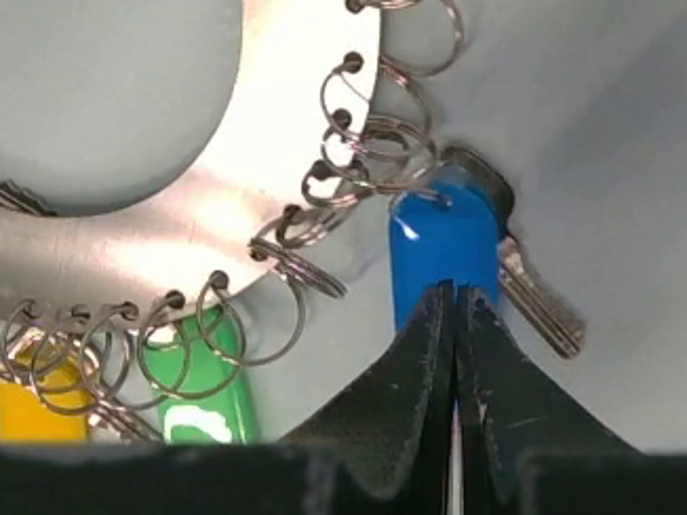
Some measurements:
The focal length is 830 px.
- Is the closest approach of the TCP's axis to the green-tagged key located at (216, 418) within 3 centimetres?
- no
